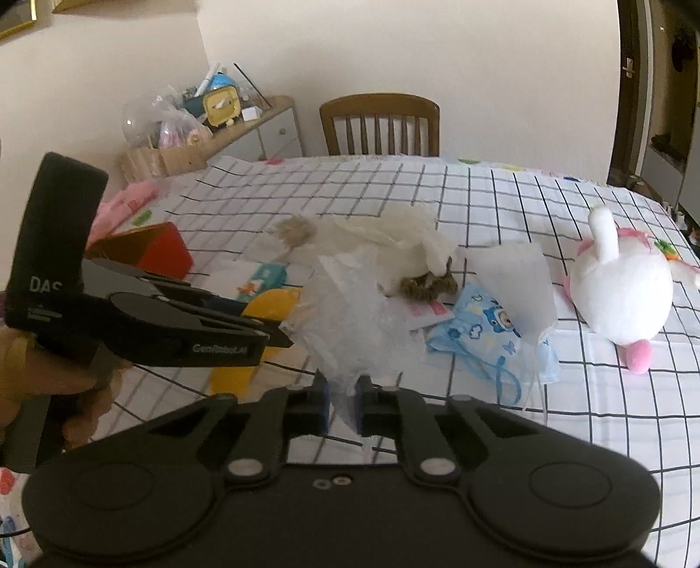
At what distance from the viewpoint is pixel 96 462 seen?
1.82 inches

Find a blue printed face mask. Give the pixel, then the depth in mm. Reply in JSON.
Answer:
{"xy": [481, 337], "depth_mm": 244}

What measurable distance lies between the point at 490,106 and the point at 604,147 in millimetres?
502

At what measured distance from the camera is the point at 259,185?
0.545 m

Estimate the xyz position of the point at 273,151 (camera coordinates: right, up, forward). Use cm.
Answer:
(-24.8, 51.1, 103.3)

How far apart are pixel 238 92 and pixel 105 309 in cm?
123.7

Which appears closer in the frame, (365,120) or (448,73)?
(448,73)

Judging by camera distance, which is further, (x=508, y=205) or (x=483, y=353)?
(x=508, y=205)

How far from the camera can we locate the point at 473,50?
805 millimetres

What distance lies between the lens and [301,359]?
262 mm

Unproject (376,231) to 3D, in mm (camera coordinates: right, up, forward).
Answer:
(32, 67, 324)

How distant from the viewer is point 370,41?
880 mm

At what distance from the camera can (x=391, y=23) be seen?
0.811 m

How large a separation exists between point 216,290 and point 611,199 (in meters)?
0.587

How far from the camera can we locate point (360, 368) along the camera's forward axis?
13.3 centimetres

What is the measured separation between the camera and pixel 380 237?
31.7cm

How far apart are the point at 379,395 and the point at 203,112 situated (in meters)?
1.125

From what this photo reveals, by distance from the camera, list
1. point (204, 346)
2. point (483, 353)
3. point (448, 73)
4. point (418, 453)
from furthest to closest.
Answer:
point (448, 73)
point (483, 353)
point (204, 346)
point (418, 453)

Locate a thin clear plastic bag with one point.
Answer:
[350,323]
